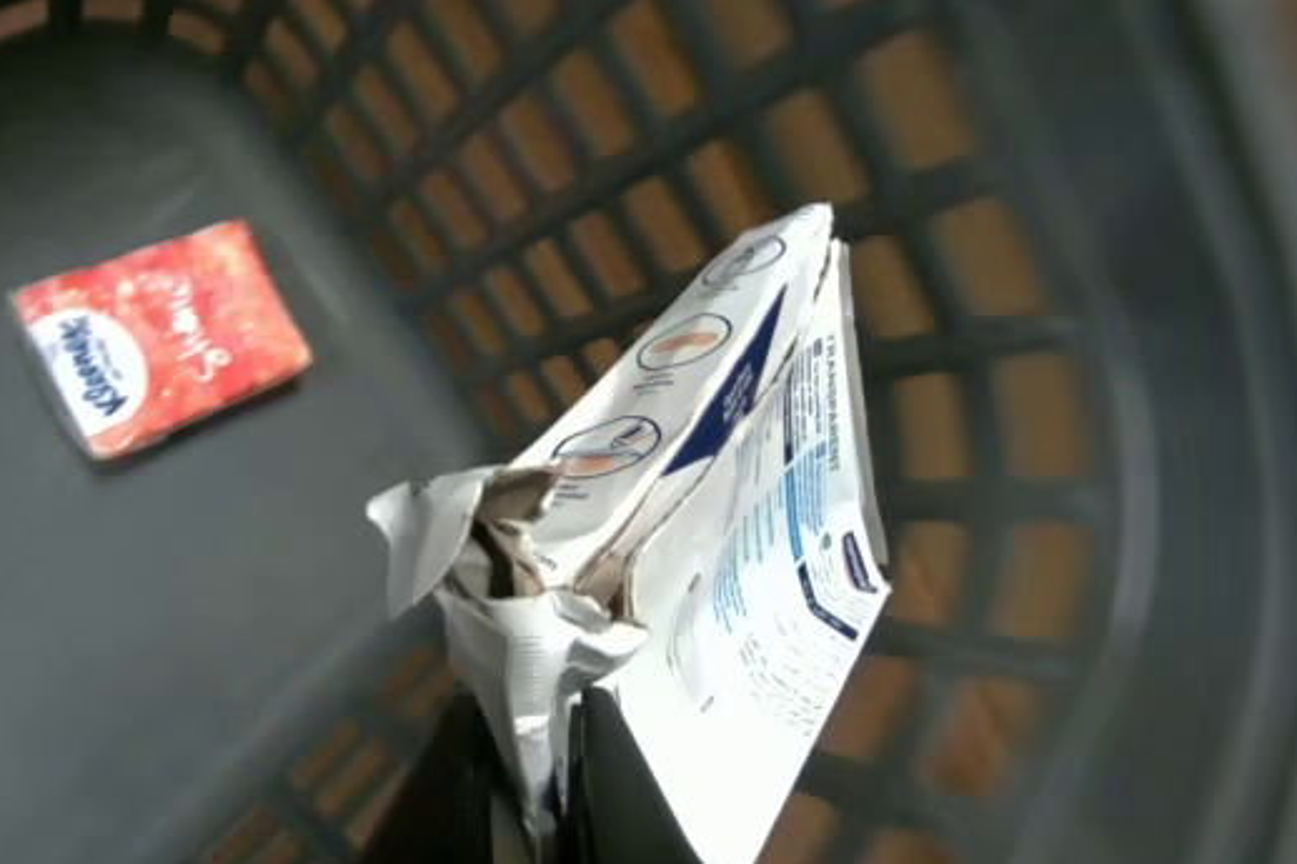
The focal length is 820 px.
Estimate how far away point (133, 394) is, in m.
0.245
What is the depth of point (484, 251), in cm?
24.9
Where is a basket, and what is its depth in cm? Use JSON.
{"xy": [492, 159], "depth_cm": 22.4}
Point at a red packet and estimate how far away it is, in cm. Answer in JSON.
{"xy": [164, 334], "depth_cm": 25.0}
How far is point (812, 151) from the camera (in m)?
0.160
